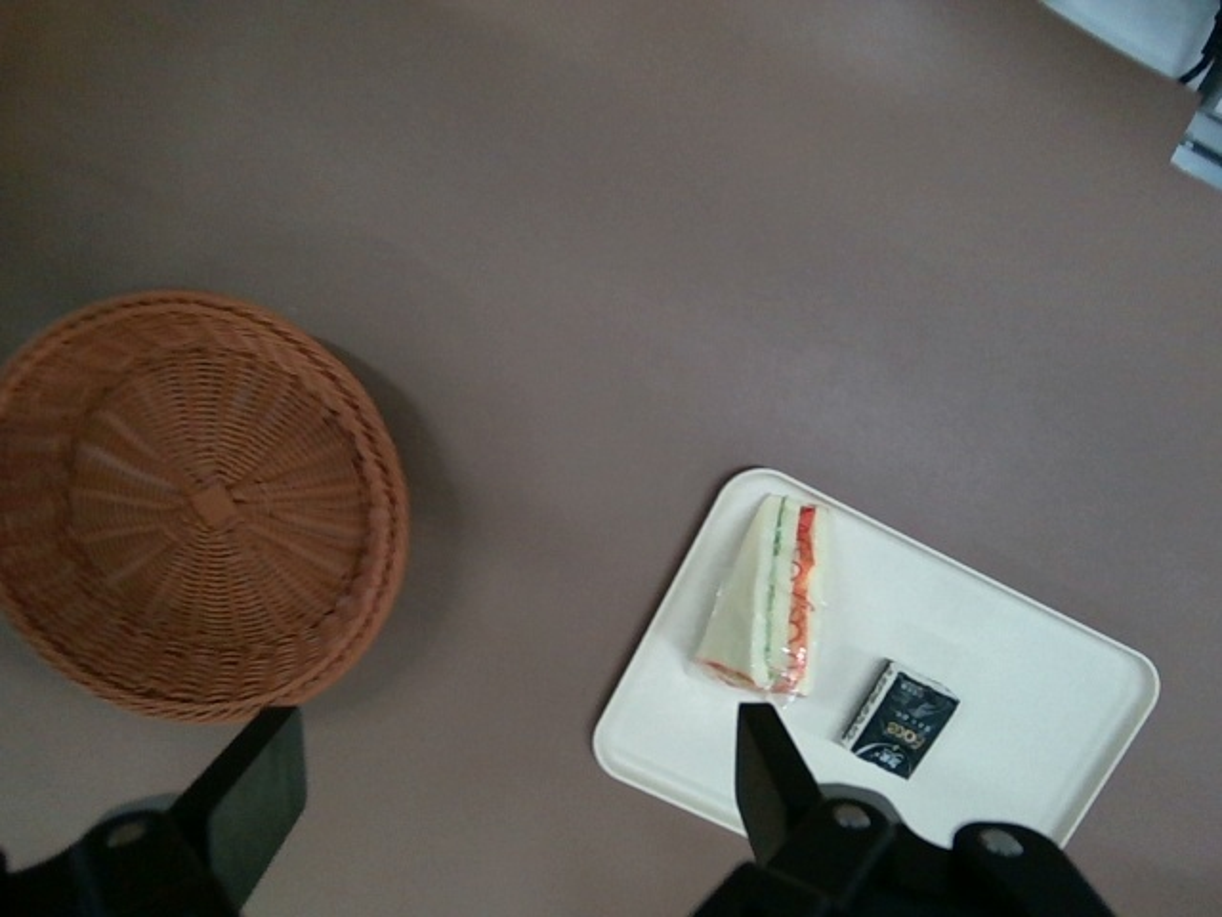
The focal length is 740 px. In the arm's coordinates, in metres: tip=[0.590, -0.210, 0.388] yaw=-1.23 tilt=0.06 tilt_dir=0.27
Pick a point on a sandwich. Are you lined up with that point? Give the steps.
Sandwich: at (768, 598)
Where the gripper would land: (594, 482)
Offset right in the picture ~ 0.116 m
Offset up in the picture ~ -0.072 m
Picture right, in the arm's axes = (cos(yaw), sin(yaw)) = (cos(-1.23), sin(-1.23)) = (0.334, -0.942)
Picture up, in the arm's axes = (-sin(yaw), cos(yaw)) = (0.942, 0.334)
Move = offset right * picture right + offset up * picture up = 0.116 * (0.334, -0.942) + (-0.072) * (0.942, 0.334) = (-0.029, -0.133) m
Goal = tip + move = (0.590, -0.210) + (-0.029, -0.133) = (0.561, -0.343) m
Length of the move = sqrt((-0.029)**2 + (-0.133)**2) = 0.136 m
Lined up (within 0.02 m)? 0.136 >= 0.02, so no
